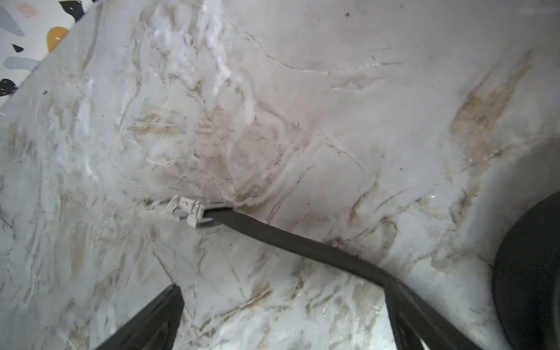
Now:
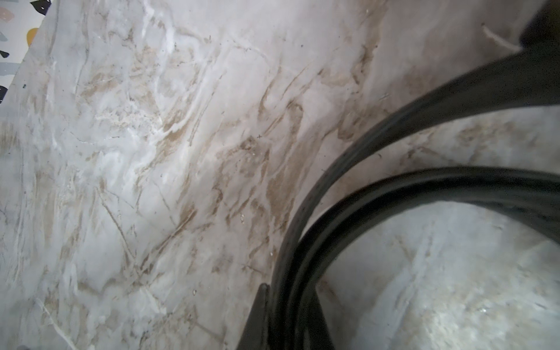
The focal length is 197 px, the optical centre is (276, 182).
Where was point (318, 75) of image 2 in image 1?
[416, 202]
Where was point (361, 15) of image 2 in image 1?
[464, 161]
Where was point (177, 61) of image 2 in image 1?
[257, 135]
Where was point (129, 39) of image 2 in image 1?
[197, 91]
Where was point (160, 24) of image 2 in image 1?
[237, 90]
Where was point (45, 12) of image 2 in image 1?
[76, 17]
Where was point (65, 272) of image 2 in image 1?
[99, 311]
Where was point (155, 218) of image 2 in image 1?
[221, 286]
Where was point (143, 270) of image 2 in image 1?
[202, 332]
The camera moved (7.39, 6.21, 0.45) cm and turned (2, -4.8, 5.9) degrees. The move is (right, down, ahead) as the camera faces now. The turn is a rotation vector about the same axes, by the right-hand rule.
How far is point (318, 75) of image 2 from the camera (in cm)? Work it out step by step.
In image 1: (416, 202)
Lens distortion: small, but non-square pixels can throw off triangulation
Depth ~ 10.9 cm
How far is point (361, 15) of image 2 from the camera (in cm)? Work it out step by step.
In image 1: (464, 161)
Lens distortion: small, but non-square pixels can throw off triangulation
Depth ~ 10.2 cm
